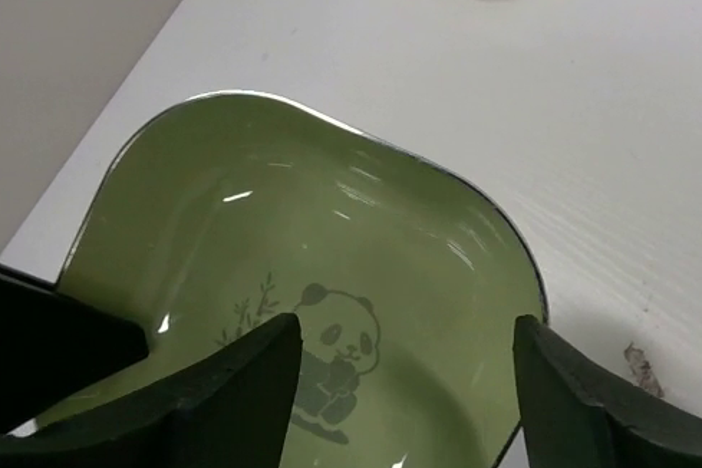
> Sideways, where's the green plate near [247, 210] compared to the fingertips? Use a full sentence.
Compared with the fingertips, the green plate sits off to the side by 5.6 cm to the left.
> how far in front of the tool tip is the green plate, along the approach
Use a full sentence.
The forward distance from the fingertips along the approach axis to the green plate is 5.4 cm.
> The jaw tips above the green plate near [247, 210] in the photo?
No.
